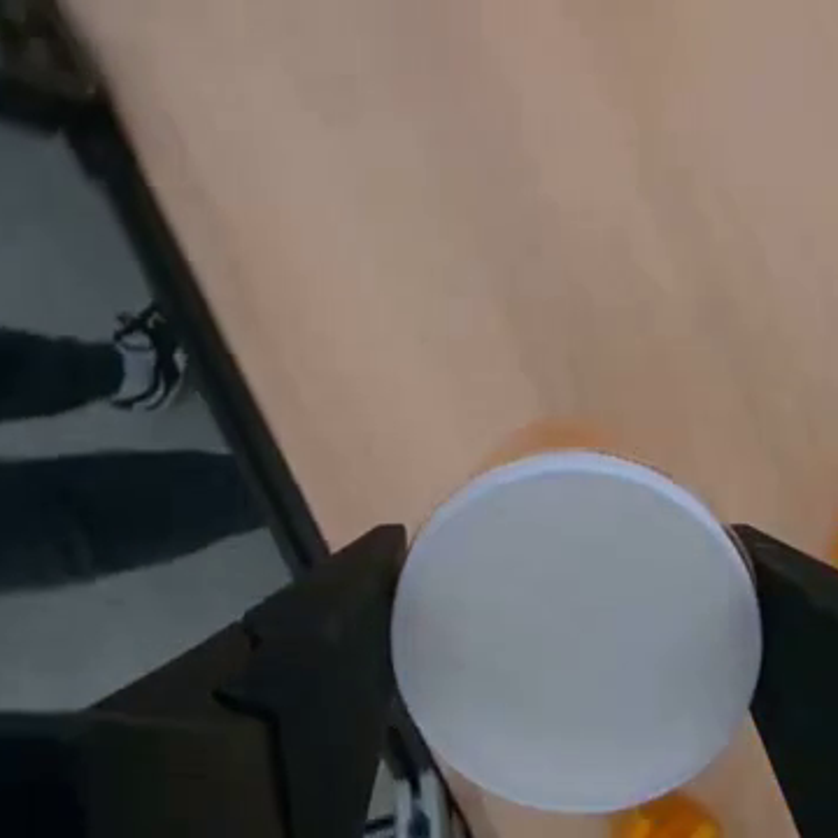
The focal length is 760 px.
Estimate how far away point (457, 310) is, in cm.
23.1
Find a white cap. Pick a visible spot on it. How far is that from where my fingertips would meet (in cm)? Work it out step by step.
Where the fingertips would meet: at (571, 554), depth ≈ 10.9 cm
White cap: at (580, 641), depth ≈ 8.8 cm
Forward = object depth − fingertip depth = 8.8 − 10.9 = -2.1 cm
Right of the fingertips ≈ -0.1 cm
Down from the fingertips ≈ 0.7 cm
Total distance = √(forward² + right² + down²) = √((-2.1)² + (-0.1)² + 0.7²) = 2.2 cm
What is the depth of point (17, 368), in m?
0.965
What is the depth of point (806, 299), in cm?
21.0
